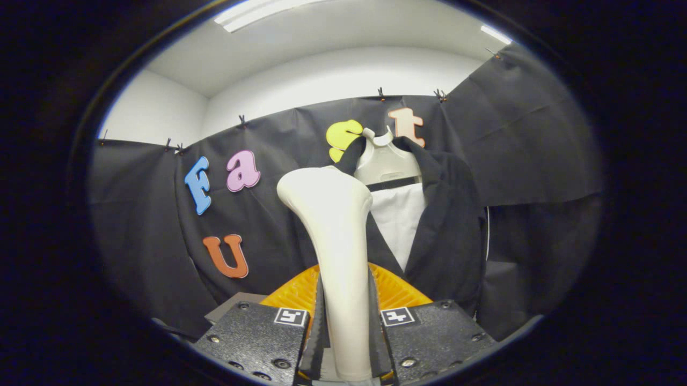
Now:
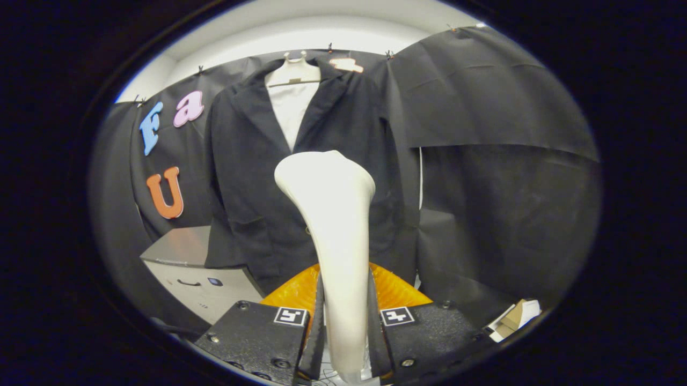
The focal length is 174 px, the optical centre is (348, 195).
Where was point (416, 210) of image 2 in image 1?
[483, 264]
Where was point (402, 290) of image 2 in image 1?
on the gripper
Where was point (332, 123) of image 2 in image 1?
[444, 237]
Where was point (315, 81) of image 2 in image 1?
[417, 179]
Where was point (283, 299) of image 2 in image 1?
on the gripper
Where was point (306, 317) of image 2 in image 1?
on the gripper
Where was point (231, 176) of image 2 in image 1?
hidden
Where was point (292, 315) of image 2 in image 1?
on the gripper
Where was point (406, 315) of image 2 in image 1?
on the gripper
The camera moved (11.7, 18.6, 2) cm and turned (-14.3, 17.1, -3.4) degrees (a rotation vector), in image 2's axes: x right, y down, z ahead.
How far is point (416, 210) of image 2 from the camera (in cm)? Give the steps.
In image 1: (483, 264)
Lens distortion: too large to triangulate
Estimated depth: about 97.0 cm
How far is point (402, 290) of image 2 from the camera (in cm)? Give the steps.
In image 1: it moves with the camera, so can't triangulate
Estimated depth: about 8.8 cm
